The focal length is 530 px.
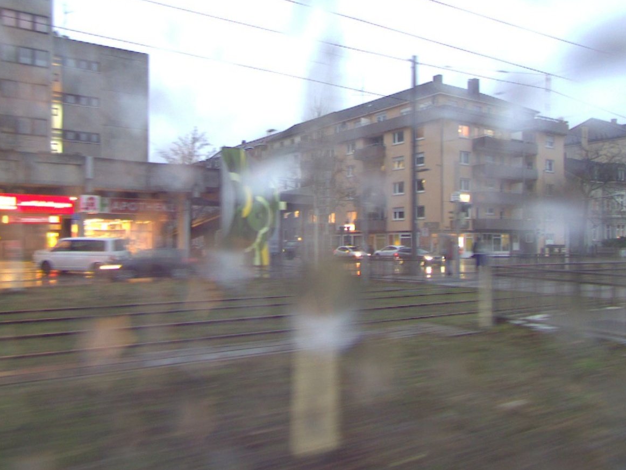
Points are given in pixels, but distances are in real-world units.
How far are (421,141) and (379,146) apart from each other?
5565mm

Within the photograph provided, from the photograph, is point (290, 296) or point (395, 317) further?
point (290, 296)

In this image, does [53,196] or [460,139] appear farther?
[460,139]

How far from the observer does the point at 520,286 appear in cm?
1041

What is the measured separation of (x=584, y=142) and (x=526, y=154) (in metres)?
26.6

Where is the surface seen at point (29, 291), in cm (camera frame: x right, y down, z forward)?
(-720, 139, 1263)

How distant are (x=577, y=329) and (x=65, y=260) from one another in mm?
24327

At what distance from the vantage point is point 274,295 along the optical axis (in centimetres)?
1292

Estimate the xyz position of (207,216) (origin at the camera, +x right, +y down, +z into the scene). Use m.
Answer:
(-10.38, -1.72, 51.16)

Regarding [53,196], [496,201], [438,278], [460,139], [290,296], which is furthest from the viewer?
[496,201]

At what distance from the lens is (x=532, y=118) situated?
64.2 m

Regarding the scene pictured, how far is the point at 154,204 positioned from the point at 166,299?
25018 millimetres

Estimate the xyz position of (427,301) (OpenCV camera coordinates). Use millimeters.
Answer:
(2539, 1435, 12433)

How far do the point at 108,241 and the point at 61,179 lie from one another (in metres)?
7.16

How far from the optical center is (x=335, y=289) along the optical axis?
14.6 metres

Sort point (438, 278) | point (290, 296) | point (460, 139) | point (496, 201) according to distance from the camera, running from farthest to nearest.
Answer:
point (496, 201) → point (460, 139) → point (438, 278) → point (290, 296)

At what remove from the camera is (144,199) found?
3507 centimetres

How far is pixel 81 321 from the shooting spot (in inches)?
332

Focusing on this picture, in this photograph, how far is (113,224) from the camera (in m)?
45.5

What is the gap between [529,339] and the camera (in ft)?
25.2

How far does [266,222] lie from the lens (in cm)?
3324

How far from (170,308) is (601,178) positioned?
77.6 metres
